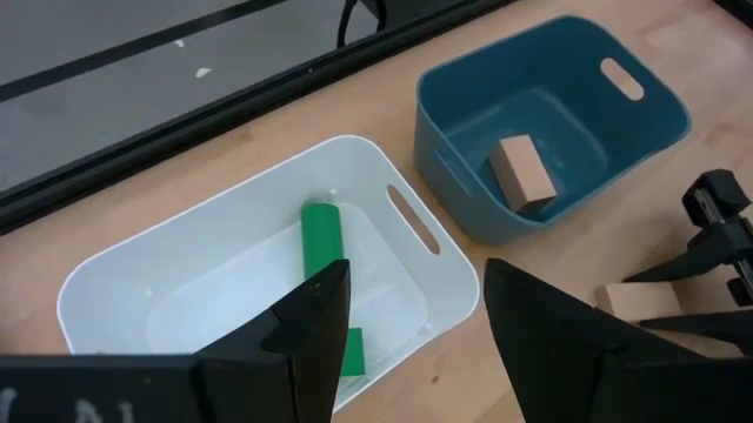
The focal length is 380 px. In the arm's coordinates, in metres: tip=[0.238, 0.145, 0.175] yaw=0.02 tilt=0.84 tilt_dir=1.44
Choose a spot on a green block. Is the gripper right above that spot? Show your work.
Green block: pixel (354, 362)
Going straight down, the gripper lands at: (357, 354)
Gap right in the image ≈ -0.002 m
Gap up in the image ≈ -0.005 m
Image right, in the arm's axes = (cos(yaw), sin(yaw)) = (cos(0.02), sin(0.02)) = (1.000, 0.020)
Image up, in the arm's axes = (-sin(yaw), cos(yaw)) = (-0.020, 1.000)
Move = gap right * image right + gap up * image up = -0.002 * (1.000, 0.020) + (-0.005) * (-0.020, 1.000) = (-0.002, -0.005) m
New position = tip + move = (0.238, 0.145) + (-0.002, -0.005) = (0.236, 0.140) m
Distance to move = sqrt((-0.002)^2 + (-0.005)^2) = 0.005 m
Lined up (within 0.02 m)? 0.005 < 0.02, so yes
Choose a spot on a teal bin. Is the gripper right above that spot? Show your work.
Teal bin: pixel (530, 87)
Going straight down, the gripper lands at: (357, 354)
Gap right in the image ≈ 0.171 m
Gap up in the image ≈ 0.262 m
Image right, in the arm's axes = (cos(yaw), sin(yaw)) = (cos(0.02), sin(0.02)) = (1.000, 0.020)
Image up, in the arm's axes = (-sin(yaw), cos(yaw)) = (-0.020, 1.000)
Move = gap right * image right + gap up * image up = 0.171 * (1.000, 0.020) + 0.262 * (-0.020, 1.000) = (0.166, 0.265) m
New position = tip + move = (0.238, 0.145) + (0.166, 0.265) = (0.404, 0.410) m
Distance to move = sqrt(0.166^2 + 0.265^2) = 0.313 m
Lined up (within 0.02 m)? 0.313 >= 0.02, so no
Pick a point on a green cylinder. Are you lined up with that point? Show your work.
Green cylinder: pixel (320, 213)
Going straight down, the gripper lands at: (357, 354)
Gap right in the image ≈ -0.031 m
Gap up in the image ≈ 0.101 m
Image right, in the arm's axes = (cos(yaw), sin(yaw)) = (cos(0.02), sin(0.02)) = (1.000, 0.020)
Image up, in the arm's axes = (-sin(yaw), cos(yaw)) = (-0.020, 1.000)
Move = gap right * image right + gap up * image up = -0.031 * (1.000, 0.020) + 0.101 * (-0.020, 1.000) = (-0.033, 0.100) m
New position = tip + move = (0.238, 0.145) + (-0.033, 0.100) = (0.205, 0.245) m
Distance to move = sqrt((-0.033)^2 + 0.100^2) = 0.105 m
Lined up (within 0.02 m)? 0.105 >= 0.02, so no
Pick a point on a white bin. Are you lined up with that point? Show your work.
White bin: pixel (177, 286)
Going straight down, the gripper lands at: (357, 354)
Gap right in the image ≈ -0.128 m
Gap up in the image ≈ 0.046 m
Image right, in the arm's axes = (cos(yaw), sin(yaw)) = (cos(0.02), sin(0.02)) = (1.000, 0.020)
Image up, in the arm's axes = (-sin(yaw), cos(yaw)) = (-0.020, 1.000)
Move = gap right * image right + gap up * image up = -0.128 * (1.000, 0.020) + 0.046 * (-0.020, 1.000) = (-0.129, 0.043) m
New position = tip + move = (0.238, 0.145) + (-0.129, 0.043) = (0.109, 0.188) m
Distance to move = sqrt((-0.129)^2 + 0.043^2) = 0.136 m
Lined up (within 0.02 m)? 0.136 >= 0.02, so no
